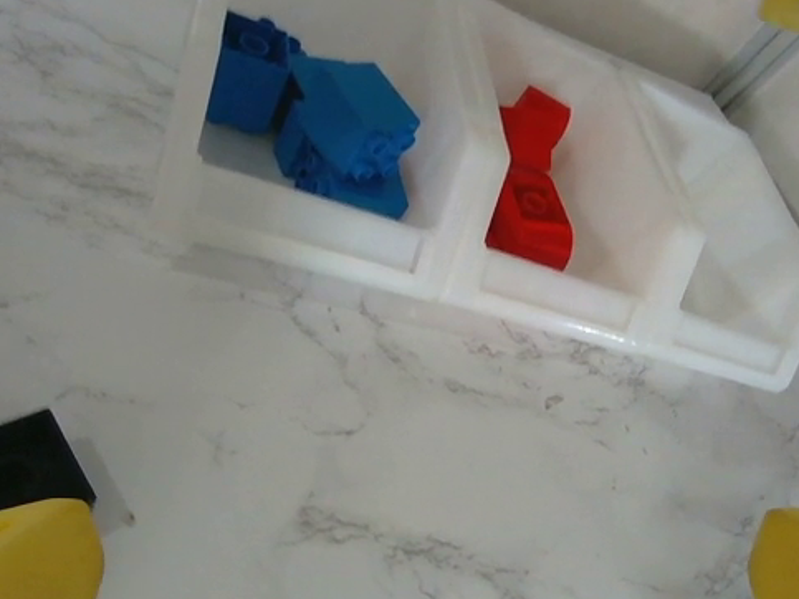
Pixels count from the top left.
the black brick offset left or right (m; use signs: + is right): -0.11
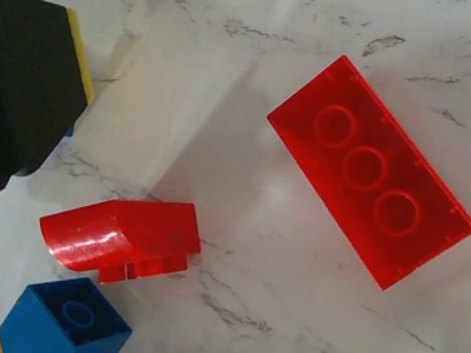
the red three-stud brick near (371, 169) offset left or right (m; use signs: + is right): +0.03
